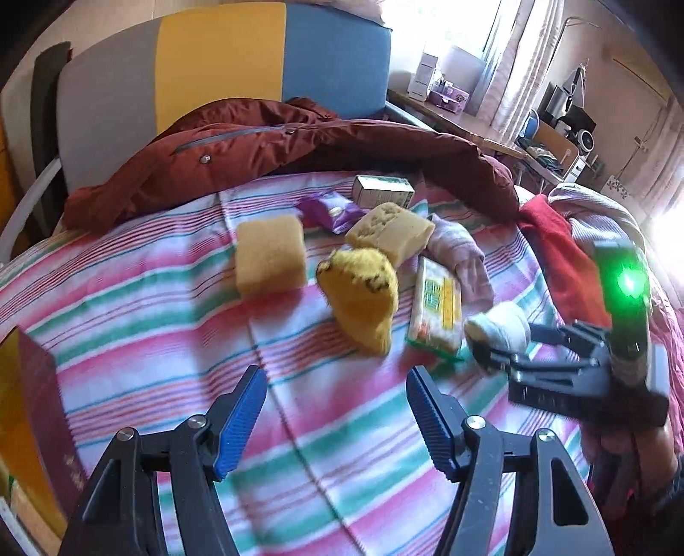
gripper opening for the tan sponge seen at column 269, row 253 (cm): 5
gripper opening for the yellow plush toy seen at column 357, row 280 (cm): 5
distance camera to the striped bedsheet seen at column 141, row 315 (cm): 18
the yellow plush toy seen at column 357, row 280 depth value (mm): 159
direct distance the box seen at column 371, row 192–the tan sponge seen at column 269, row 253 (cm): 16
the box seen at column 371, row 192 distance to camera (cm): 28
